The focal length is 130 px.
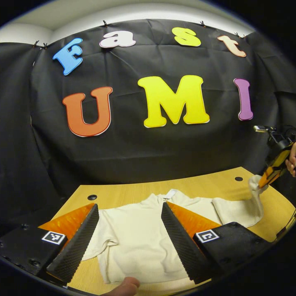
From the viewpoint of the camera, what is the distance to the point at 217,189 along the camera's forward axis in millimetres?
578

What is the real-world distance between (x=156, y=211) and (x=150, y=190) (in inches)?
7.00

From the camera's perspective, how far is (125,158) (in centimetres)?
68.4

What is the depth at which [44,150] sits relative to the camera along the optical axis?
65.5cm

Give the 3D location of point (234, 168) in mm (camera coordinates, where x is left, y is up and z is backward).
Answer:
(-597, -151, -748)

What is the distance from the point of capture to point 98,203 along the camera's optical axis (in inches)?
21.40

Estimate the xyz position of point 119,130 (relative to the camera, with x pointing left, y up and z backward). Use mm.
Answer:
(145, 100, -656)

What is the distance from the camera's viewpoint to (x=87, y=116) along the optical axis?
2.097 feet

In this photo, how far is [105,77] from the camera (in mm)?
600

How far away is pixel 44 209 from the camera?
0.62 metres

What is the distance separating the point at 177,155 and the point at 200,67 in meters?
0.59

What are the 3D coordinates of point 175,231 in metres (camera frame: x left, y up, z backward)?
(-0.027, -0.082, -0.092)

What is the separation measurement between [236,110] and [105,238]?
925 mm

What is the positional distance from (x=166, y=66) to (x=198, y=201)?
0.76 m

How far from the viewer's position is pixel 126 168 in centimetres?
70.0

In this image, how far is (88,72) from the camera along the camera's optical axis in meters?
0.58

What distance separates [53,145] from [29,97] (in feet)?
1.40

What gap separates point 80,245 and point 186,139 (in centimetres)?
65.7
